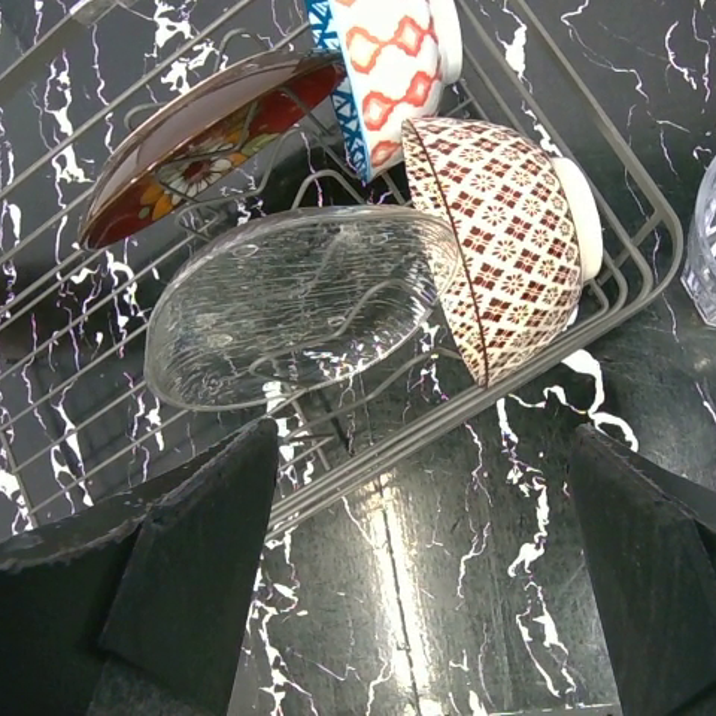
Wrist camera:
If the arm reached for the image centre instead of the red floral plate at (217, 126), which way would it need to shift to reach the red floral plate at (217, 126), left or right?
Answer:
Left
The red floral plate at (217, 126) lands on which side, right or left, if the image is flipped top-to-bottom?
Answer:
Left
